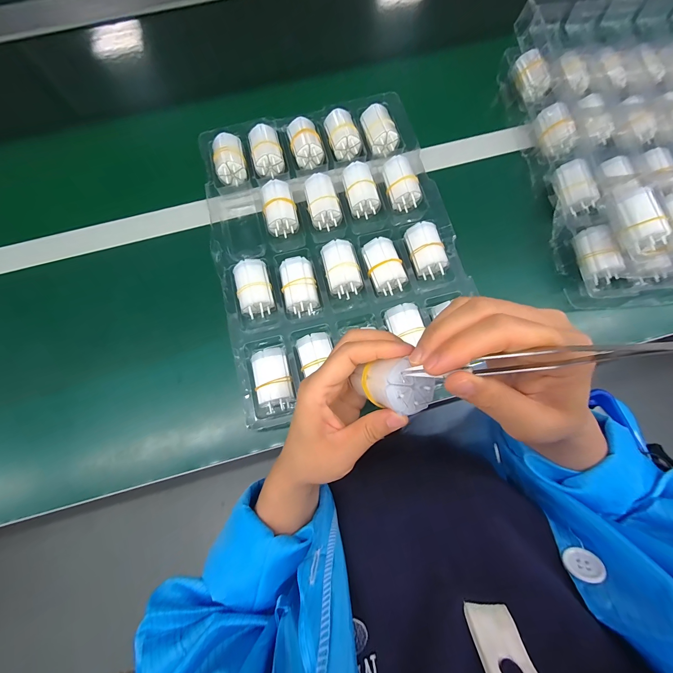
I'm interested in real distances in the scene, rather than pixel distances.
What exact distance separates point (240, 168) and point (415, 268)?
0.254m

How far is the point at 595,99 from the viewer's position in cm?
37.5

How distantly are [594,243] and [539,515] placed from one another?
0.307m

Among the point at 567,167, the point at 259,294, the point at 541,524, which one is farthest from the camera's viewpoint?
the point at 567,167

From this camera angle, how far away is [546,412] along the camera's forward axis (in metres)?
0.157

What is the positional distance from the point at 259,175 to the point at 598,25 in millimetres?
508

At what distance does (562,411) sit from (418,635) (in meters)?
0.145

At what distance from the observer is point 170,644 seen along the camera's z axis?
20.4 centimetres

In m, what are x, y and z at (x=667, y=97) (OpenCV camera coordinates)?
(0.431, -0.311, 0.384)

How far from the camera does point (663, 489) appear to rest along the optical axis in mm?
228

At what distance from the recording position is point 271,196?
1.182 ft

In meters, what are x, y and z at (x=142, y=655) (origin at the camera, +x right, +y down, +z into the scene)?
(-0.134, 0.220, 0.203)

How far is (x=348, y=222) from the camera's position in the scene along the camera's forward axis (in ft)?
1.217

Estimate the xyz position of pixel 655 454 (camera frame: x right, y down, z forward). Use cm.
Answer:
(64.0, 23.8, 59.2)

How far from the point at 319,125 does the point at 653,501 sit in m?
0.512

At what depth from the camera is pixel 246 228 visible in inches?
14.97

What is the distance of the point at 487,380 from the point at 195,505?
1010 millimetres

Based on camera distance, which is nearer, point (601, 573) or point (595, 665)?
point (595, 665)

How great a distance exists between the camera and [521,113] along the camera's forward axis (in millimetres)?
410

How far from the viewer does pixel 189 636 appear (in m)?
0.206

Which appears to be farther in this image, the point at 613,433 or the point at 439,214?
the point at 439,214

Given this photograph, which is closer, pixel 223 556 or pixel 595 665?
pixel 595 665

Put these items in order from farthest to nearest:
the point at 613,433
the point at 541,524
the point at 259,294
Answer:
the point at 259,294
the point at 613,433
the point at 541,524
